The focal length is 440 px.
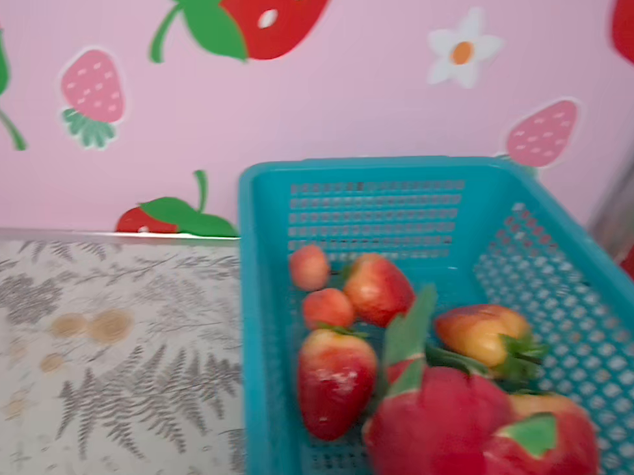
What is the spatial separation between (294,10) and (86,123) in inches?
9.11

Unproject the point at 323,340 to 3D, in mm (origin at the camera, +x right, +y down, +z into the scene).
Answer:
(3, 73, 327)

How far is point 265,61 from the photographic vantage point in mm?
417

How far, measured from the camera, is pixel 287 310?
407 millimetres

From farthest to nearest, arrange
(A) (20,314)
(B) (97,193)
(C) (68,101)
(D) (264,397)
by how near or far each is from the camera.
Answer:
(B) (97,193), (C) (68,101), (A) (20,314), (D) (264,397)

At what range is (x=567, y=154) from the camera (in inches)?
19.61

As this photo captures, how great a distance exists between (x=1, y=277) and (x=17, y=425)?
0.580ft

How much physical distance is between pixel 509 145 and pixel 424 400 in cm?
31.5

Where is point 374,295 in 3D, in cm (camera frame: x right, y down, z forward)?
(4.6, 4.8, 38.1)

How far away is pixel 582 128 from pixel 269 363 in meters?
0.394

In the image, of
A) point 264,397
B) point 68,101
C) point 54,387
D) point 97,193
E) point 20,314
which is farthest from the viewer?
point 97,193

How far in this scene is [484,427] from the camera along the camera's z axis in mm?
241

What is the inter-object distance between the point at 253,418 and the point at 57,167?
15.11 inches

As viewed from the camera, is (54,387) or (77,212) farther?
(77,212)

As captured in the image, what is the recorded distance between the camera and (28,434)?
0.963 feet

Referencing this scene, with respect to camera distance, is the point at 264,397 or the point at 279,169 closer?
the point at 264,397

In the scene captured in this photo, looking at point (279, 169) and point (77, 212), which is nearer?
point (279, 169)

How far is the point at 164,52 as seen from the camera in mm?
403

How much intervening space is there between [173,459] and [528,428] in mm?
227

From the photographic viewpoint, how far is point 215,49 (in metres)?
0.406

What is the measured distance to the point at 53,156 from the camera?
44.7 centimetres

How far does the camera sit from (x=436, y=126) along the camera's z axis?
18.44 inches

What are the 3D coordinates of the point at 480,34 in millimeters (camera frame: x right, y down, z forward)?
(139, -165, 423)
